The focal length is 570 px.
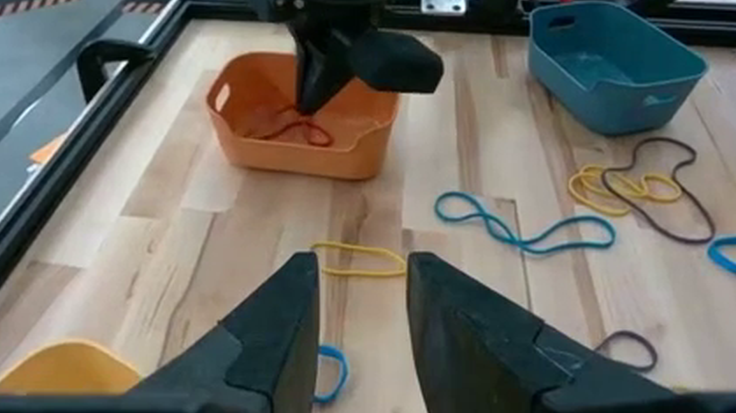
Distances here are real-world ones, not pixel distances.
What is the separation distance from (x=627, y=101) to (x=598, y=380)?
0.483 meters

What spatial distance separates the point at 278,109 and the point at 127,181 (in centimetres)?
15.2

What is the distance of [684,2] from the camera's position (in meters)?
0.692

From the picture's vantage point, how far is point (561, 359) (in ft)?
0.224

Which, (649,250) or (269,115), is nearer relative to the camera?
(649,250)

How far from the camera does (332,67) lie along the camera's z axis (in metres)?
0.428

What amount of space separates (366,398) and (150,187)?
0.248 metres

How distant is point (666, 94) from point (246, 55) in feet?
1.179

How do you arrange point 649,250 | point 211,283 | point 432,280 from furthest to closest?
point 649,250 > point 211,283 > point 432,280

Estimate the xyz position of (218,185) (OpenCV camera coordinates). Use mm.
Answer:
(-124, -17, 459)

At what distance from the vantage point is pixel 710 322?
387mm

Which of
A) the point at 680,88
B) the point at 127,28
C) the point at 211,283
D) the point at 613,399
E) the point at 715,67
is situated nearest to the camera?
the point at 613,399

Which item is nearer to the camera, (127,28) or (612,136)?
(612,136)

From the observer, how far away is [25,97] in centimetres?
202.6

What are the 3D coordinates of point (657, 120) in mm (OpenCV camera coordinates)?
(252, -76, 520)

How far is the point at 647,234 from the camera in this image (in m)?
0.442

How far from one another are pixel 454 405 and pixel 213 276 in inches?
13.03

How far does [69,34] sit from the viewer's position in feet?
7.839

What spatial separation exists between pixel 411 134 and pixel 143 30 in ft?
7.578

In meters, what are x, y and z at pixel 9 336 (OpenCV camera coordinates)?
(-0.230, 0.084, 0.347)

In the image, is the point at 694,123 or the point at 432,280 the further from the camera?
the point at 694,123

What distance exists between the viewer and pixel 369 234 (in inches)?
16.85

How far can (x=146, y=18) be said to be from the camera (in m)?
2.528
